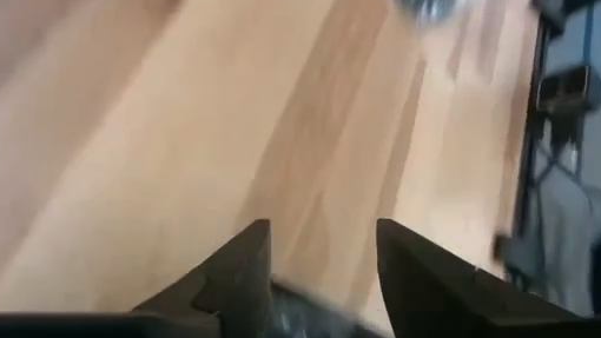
Operator: how far behind the point at <66, 223>, depth-wise, is the point at <437, 15>, in inches?
Robot: 6.6 inches.
Operator: What's the z-distance of the point at <477, 198> from the camera, in inches?
Robot: Close to 12.8 inches.
Operator: From the camera's point of view, is the point at <109, 179> more than 3 inches away?
Robot: yes
Operator: Please tell me the depth of the point at <96, 250> as seen from the camera. In inches, please.
Robot: Depth: 7.3 inches.
Operator: Tell which is farther away: the point at <500, 97> or the point at <222, 316>.
Robot: The point at <500, 97> is deeper.
